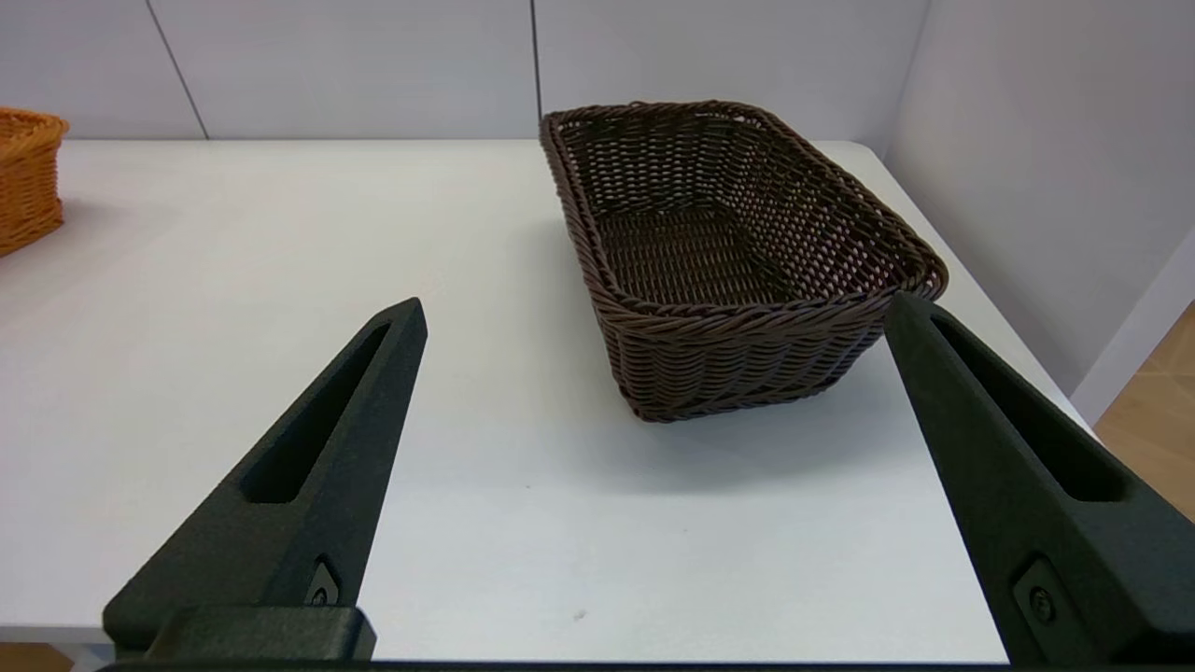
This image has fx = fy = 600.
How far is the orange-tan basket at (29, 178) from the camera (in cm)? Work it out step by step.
Physical span: about 11.6 cm
Opposite edges: (35, 112), (35, 241)
Apparent span = 241 - 112 = 129 px
Distance = focal length * physical span / apparent span = 600 * 11.6 / 129 = 54.0 cm
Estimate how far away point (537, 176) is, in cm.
61.1
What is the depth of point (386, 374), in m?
0.10
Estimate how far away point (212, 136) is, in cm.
69.2
